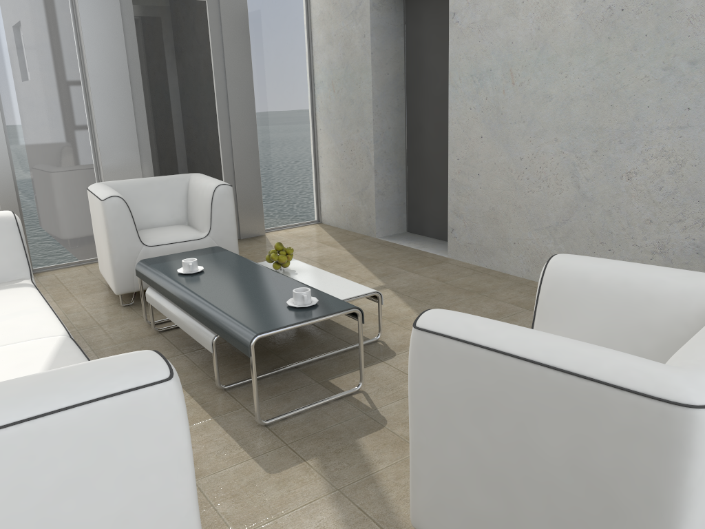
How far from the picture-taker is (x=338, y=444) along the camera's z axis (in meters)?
2.24

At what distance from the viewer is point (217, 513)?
6.20 ft

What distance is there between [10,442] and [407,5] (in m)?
4.73

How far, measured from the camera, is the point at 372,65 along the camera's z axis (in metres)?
4.99

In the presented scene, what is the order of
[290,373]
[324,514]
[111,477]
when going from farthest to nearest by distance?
[290,373] > [324,514] > [111,477]

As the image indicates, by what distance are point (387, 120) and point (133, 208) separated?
2.23 m

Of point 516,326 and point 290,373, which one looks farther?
point 290,373

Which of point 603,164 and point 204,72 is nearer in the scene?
point 603,164

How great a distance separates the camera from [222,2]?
16.4 feet

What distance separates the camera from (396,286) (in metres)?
4.03

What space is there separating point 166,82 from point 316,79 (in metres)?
1.41

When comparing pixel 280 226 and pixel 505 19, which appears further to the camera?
pixel 280 226

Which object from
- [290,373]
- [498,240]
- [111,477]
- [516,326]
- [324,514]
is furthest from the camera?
[498,240]

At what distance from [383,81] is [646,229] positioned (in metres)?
2.59

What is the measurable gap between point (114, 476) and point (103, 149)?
3959mm

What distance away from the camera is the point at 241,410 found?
2503 mm

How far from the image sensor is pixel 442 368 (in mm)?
1462

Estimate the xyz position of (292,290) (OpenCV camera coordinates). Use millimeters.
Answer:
(-249, 108, 2556)

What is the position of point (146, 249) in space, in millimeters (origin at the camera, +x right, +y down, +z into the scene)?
(-1285, -92, 3804)

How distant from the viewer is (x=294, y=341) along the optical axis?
10.5 ft

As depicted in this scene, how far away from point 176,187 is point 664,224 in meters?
3.13

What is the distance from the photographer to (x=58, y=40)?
4472 mm

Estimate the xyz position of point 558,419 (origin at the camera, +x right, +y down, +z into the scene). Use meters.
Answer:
(0.43, 0.32, 1.26)
